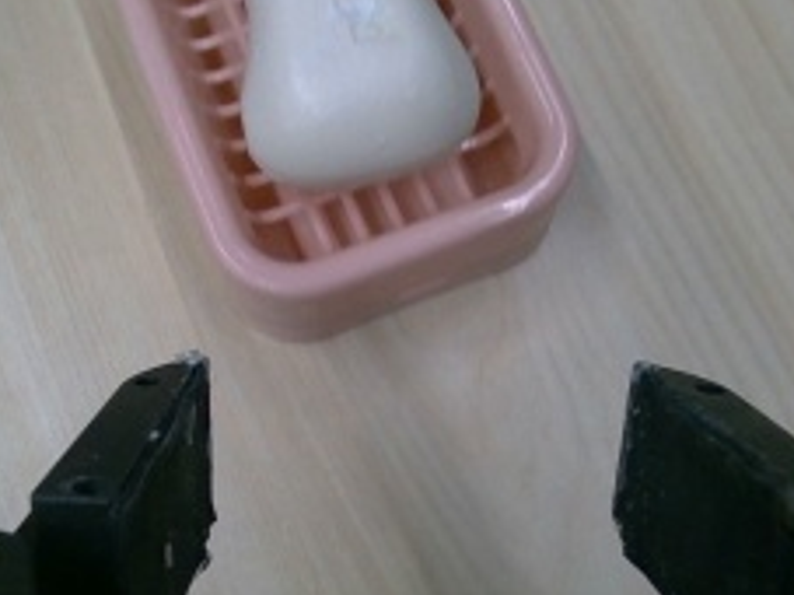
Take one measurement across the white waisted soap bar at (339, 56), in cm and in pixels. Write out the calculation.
Physical span ≈ 4.3 cm
Edges: (251, 65), (460, 44)
Apparent span = sqrt((460 - 251)^2 + (65 - 44)^2) = 210 px
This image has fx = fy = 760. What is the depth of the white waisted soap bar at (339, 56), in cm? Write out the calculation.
Distance = focal length * physical span / apparent span = 760 * 4.3 / 210 = 15.6 cm
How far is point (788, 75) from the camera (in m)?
0.197
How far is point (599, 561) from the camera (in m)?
0.176
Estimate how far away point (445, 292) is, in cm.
18.7
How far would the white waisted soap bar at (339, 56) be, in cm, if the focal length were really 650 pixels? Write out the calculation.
Distance = focal length * physical span / apparent span = 650 * 4.3 / 210 = 13.3 cm
